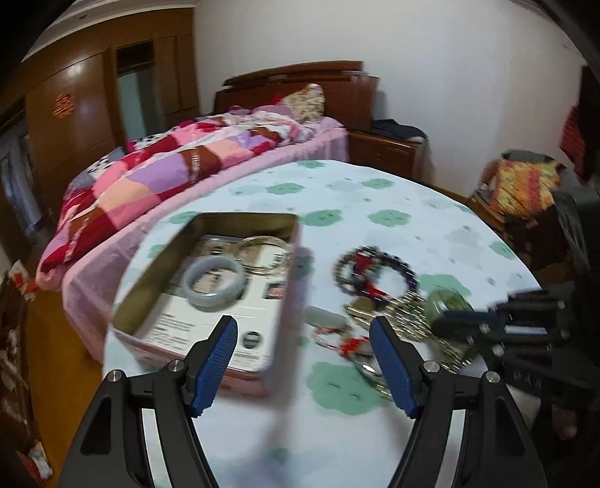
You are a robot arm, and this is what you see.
1. Compared with point <197, 276>, is point <131, 378> closer to the camera? Format: JSON
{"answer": true}
2. What's the extra depth of point <274, 132> beyond point <191, 174>, in inches? No need to be exact. Format: JSON
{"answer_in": 15}
3. From the camera's viewpoint, is point <411, 373> closer in than point <374, 167>? Format: JSON
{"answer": true}
4. Quick one: depth of point <237, 223>, in inches? No need to be exact. Format: JSON
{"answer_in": 12}
5. How far from point <274, 132> is point <197, 276>, in inches? No need to be exact. Format: JSON
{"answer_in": 49}
6. Between point <131, 378> and point <191, 174>, how far is it, in inches? No need to be exact. Format: JSON
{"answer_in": 38}
